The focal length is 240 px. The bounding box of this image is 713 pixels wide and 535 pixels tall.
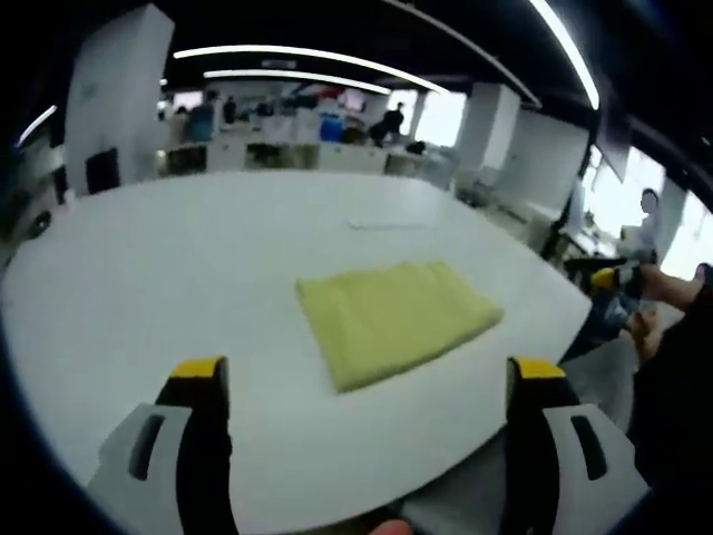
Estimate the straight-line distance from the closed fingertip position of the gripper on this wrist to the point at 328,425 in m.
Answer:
0.175

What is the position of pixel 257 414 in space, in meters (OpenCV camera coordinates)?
(-0.125, 0.177, 0.211)

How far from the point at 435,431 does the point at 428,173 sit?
281.7 centimetres

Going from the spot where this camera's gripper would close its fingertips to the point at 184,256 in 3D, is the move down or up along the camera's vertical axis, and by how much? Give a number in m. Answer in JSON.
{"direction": "up", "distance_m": 0.059}

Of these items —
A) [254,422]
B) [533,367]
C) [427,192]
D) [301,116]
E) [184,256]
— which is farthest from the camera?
[301,116]

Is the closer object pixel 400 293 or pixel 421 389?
pixel 421 389

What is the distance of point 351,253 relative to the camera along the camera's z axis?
0.539 m

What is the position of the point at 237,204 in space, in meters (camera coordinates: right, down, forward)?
(-0.394, -0.174, 0.641)

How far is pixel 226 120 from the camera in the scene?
4.255m

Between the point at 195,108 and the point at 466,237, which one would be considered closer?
the point at 466,237

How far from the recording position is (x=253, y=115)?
4.286 m

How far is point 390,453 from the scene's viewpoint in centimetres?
20.3

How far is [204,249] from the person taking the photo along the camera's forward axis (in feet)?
1.429

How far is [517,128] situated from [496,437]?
5.668 metres

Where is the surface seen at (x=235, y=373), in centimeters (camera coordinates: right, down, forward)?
(-16.6, 14.4, 24.5)

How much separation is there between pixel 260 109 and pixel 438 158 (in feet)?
15.272

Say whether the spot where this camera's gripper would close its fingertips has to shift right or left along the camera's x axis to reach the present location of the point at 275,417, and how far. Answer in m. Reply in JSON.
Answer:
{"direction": "left", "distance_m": 0.101}

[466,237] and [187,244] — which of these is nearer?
[187,244]

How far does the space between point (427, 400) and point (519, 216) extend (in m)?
5.125

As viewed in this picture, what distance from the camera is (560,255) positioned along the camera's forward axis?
1.994 meters

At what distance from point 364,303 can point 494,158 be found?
4649 millimetres

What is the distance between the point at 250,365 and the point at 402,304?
10.78 inches

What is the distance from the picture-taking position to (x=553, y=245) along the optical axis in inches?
36.50

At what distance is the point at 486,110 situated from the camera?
133.02 inches

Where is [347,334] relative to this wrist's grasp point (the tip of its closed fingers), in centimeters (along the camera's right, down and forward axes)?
(-2.5, 5.9, 21.5)

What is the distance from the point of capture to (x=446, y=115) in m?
4.483

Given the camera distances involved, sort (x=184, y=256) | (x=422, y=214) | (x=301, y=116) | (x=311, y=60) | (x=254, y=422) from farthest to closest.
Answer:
(x=311, y=60)
(x=301, y=116)
(x=422, y=214)
(x=184, y=256)
(x=254, y=422)
